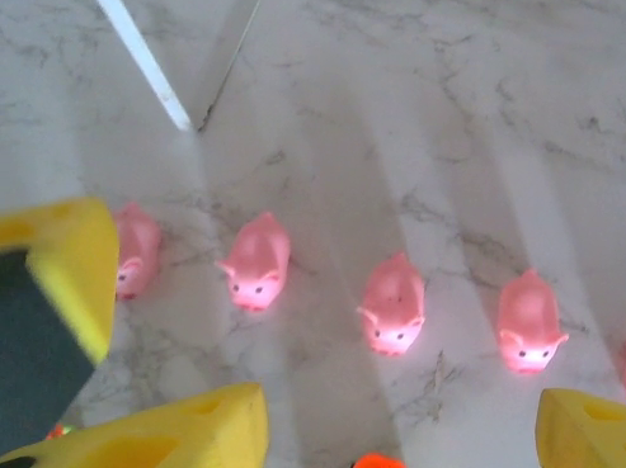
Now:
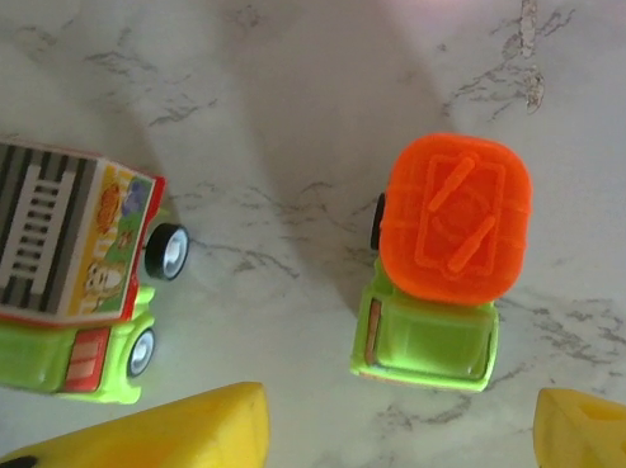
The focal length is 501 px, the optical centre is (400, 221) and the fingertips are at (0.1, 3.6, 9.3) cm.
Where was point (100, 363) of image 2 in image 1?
out of view
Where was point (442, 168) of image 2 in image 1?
out of view
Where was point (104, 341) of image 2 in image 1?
out of view
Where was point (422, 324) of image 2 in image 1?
out of view
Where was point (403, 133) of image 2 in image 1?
[369, 428]
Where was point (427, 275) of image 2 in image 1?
out of view
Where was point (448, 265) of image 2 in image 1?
out of view
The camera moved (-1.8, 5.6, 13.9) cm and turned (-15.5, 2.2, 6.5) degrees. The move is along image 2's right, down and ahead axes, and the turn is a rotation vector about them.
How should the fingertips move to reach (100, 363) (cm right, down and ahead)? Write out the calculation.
Same point in image 1: out of view, so can't triangulate
Estimated depth: about 9.5 cm
Right of the camera = (x - centre x) * depth / focal length = (100 - 400) * 9.5 / 501 = -5.7 cm
Down from the camera = (y - centre y) * depth / focal length = (363 - 221) * 9.5 / 501 = 2.7 cm
From the fingertips = (right, down, depth) - fingertips = (-5.7, 2.7, 9.5) - (0.1, 3.6, 9.3) = (-5.8, -0.9, 0.2) cm
Would the fingertips close on that exact spot? no
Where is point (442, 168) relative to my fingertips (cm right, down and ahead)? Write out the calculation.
Same point in image 1: out of view, so can't triangulate
Estimated depth: about 8.3 cm
Right of the camera = (x - centre x) * depth / focal length = (442 - 400) * 8.3 / 501 = 0.7 cm
Down from the camera = (y - centre y) * depth / focal length = (168 - 221) * 8.3 / 501 = -0.9 cm
From the fingertips = (right, down, depth) - fingertips = (0.7, -0.9, 8.3) - (0.1, 3.6, 9.3) = (0.6, -4.5, -1.0) cm
Would the fingertips close on that exact spot? no
